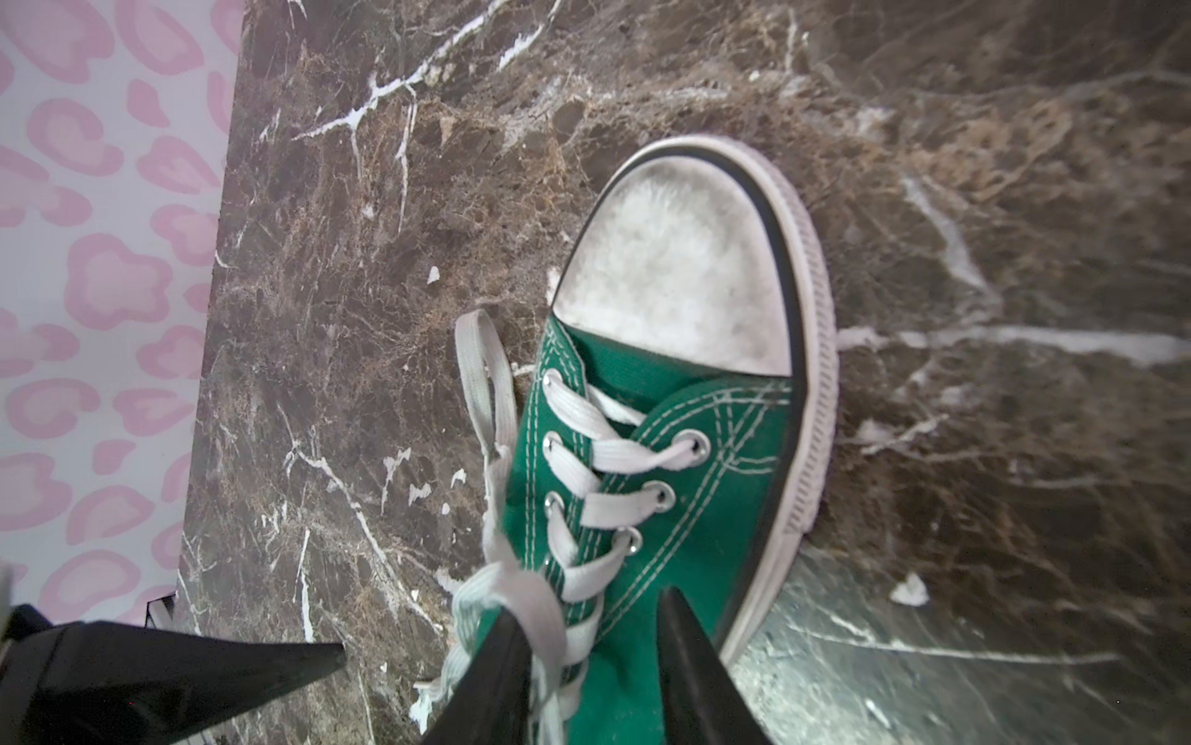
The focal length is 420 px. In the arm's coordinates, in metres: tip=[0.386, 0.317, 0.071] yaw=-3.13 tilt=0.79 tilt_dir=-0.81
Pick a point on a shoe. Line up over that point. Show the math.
Shoe: pixel (655, 482)
Where the gripper would land: (648, 569)
Gap right in the image ≈ 0.006 m
Gap up in the image ≈ 0.024 m
Image right, in the arm's axes = (cos(yaw), sin(yaw)) = (cos(-3.13), sin(-3.13)) = (-1.000, -0.012)
Image up, in the arm's axes = (-sin(yaw), cos(yaw)) = (0.012, -1.000)
Move = gap right * image right + gap up * image up = 0.006 * (-1.000, -0.012) + 0.024 * (0.012, -1.000) = (-0.006, -0.024) m
Target = tip + move = (0.386, 0.317) + (-0.006, -0.024) = (0.380, 0.293) m
Length of the move = sqrt((-0.006)^2 + (-0.024)^2) = 0.025 m
Already lined up (within 0.02 m)? 0.025 >= 0.02, so no
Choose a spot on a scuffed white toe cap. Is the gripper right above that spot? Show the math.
Scuffed white toe cap: pixel (672, 283)
Where the gripper would land: (648, 569)
Gap right in the image ≈ 0.015 m
Gap up in the image ≈ 0.072 m
Image right, in the arm's axes = (cos(yaw), sin(yaw)) = (cos(-3.13), sin(-3.13)) = (-1.000, -0.012)
Image up, in the arm's axes = (-sin(yaw), cos(yaw)) = (0.012, -1.000)
Move = gap right * image right + gap up * image up = 0.015 * (-1.000, -0.012) + 0.072 * (0.012, -1.000) = (-0.014, -0.072) m
Target = tip + move = (0.386, 0.317) + (-0.014, -0.072) = (0.372, 0.245) m
Length of the move = sqrt((-0.014)^2 + (-0.072)^2) = 0.073 m
Lined up (within 0.02 m)? 0.073 >= 0.02, so no
